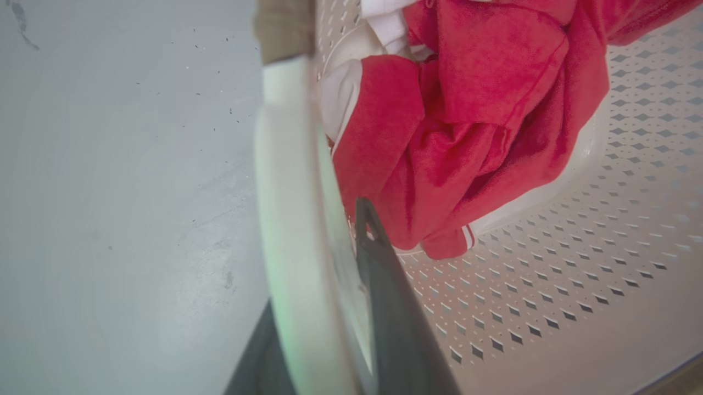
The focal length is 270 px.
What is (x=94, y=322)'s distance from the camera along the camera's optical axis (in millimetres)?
255

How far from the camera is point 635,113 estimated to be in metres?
0.238

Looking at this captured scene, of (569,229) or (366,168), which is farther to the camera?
(569,229)

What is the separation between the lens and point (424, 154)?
0.184 m

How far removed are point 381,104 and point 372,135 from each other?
22 millimetres

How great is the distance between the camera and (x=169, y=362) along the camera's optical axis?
0.270 metres

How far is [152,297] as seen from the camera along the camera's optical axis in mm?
258

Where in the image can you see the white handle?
(291, 192)

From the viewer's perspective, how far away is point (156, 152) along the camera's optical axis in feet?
0.806

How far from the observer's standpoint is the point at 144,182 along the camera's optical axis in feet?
0.801

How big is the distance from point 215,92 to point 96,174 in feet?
0.431

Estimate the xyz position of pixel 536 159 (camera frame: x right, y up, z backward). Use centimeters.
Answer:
(13.0, 2.1, -18.6)

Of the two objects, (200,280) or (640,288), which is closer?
(640,288)

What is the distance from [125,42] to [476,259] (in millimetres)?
370

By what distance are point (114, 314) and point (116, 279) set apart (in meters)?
0.039

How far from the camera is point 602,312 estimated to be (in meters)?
0.182

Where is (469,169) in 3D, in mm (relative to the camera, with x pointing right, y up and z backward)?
(81, 14, -182)
